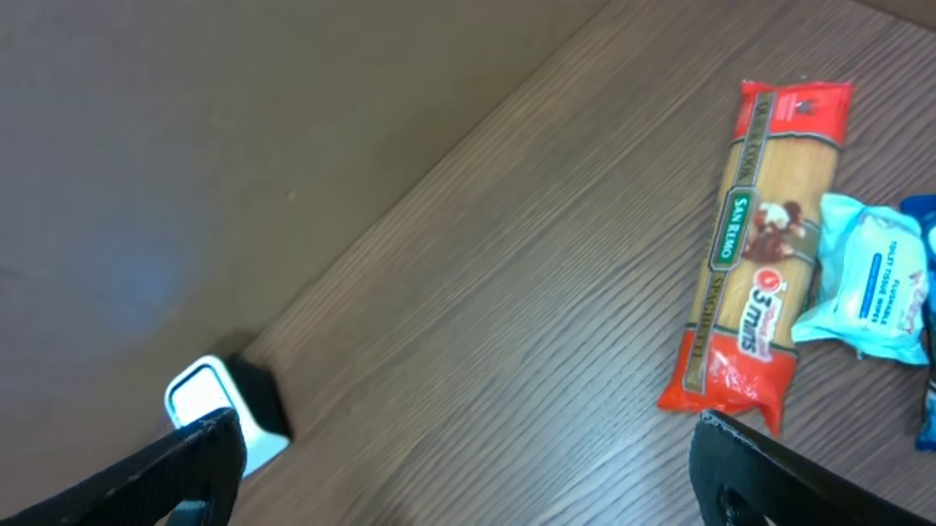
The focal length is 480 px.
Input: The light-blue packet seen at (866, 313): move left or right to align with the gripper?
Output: left
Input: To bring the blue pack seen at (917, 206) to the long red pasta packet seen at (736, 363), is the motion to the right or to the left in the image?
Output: left
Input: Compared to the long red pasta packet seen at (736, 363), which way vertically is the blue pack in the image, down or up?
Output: up
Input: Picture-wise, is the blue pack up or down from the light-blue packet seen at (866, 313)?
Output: up
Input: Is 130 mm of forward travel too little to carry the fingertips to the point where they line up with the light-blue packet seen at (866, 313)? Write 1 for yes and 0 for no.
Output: 1
